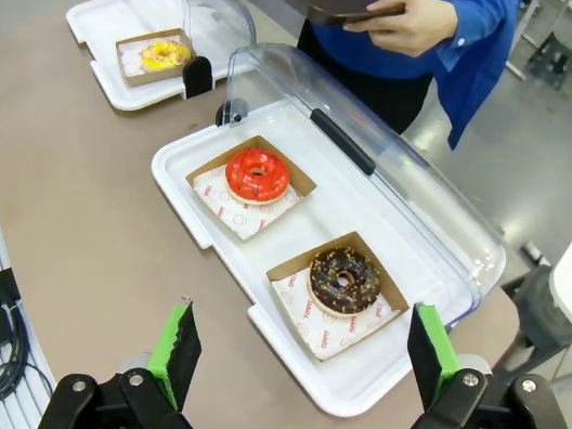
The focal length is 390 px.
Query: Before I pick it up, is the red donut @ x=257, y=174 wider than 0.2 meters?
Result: No.
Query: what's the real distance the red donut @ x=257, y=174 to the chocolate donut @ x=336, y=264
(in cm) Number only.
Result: 17.1
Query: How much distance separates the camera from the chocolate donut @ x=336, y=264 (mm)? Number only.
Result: 495
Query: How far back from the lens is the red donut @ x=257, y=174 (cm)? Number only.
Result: 55.5
